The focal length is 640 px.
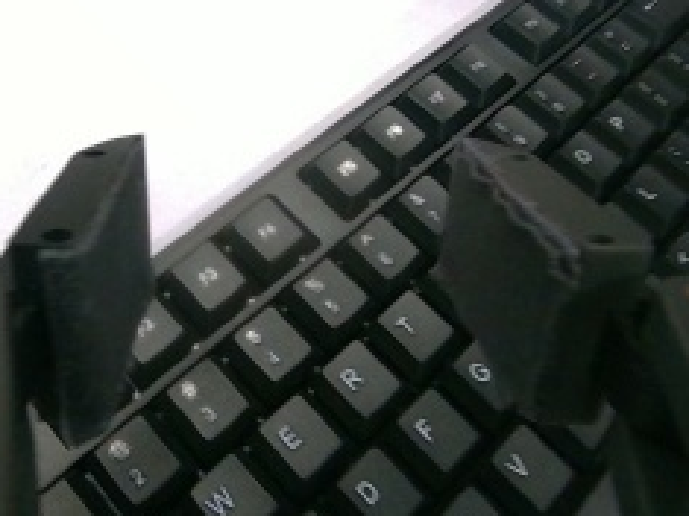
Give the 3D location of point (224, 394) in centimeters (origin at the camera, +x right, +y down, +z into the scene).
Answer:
(-2.6, 2.9, 13.5)

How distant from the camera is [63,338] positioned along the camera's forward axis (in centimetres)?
7.9

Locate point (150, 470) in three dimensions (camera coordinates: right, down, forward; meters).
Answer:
(-0.039, 0.043, 0.125)

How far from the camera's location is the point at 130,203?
96 millimetres

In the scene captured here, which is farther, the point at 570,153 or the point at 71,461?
the point at 570,153

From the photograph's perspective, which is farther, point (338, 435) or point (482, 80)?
point (482, 80)

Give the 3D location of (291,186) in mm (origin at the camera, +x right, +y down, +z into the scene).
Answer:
(-14, -19, 166)

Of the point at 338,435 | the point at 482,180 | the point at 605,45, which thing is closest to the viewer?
the point at 482,180

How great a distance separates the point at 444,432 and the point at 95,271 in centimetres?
8.9

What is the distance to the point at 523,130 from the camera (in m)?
0.18

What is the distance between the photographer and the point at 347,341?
5.94 inches

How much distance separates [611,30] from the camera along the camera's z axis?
211 millimetres

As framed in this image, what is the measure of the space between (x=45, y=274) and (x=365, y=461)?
3.30 inches

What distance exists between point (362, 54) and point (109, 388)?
0.16 metres

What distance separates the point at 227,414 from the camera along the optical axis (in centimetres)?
13.3

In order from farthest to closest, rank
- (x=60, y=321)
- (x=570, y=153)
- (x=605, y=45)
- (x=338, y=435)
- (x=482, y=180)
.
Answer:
(x=605, y=45) > (x=570, y=153) > (x=338, y=435) > (x=482, y=180) > (x=60, y=321)

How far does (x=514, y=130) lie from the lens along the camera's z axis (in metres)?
0.18

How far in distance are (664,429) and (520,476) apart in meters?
0.07

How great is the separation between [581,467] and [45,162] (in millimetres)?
158

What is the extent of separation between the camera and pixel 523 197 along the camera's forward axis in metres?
0.10

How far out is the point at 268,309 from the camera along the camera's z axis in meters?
0.14

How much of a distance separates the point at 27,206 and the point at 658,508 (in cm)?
15.8

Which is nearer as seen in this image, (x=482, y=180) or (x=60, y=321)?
(x=60, y=321)
